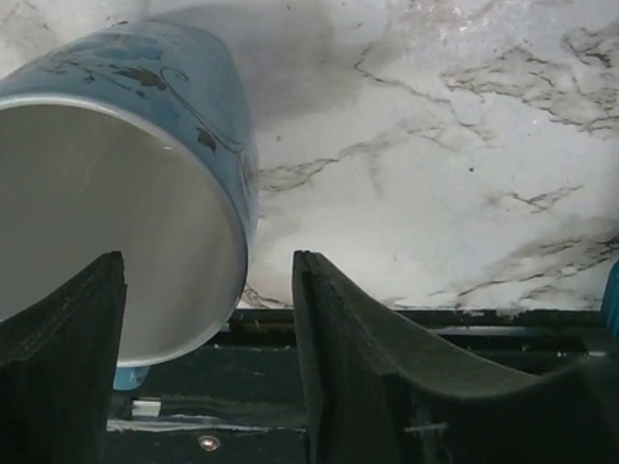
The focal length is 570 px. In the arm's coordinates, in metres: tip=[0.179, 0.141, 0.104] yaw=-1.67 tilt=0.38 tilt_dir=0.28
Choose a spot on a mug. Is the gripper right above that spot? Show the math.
Mug: pixel (110, 145)
Going straight down, the gripper lands at: (211, 267)
Offset right in the picture ≈ -0.052 m
Offset up in the picture ≈ -0.001 m
Picture right, in the arm's axes = (cos(yaw), sin(yaw)) = (cos(-1.67), sin(-1.67)) = (-0.099, -0.995)
Picture up, in the arm's axes = (-sin(yaw), cos(yaw)) = (0.995, -0.099)
Move = offset right × picture right + offset up × picture up = -0.052 × (-0.099, -0.995) + (-0.001) × (0.995, -0.099) = (0.004, 0.052) m
New position = tip + move = (0.179, 0.141) + (0.004, 0.052) = (0.183, 0.193) m
Distance to move = √(0.004² + 0.052²) = 0.052 m
Lined up (within 0.02 m)? 0.052 ≥ 0.02, so no
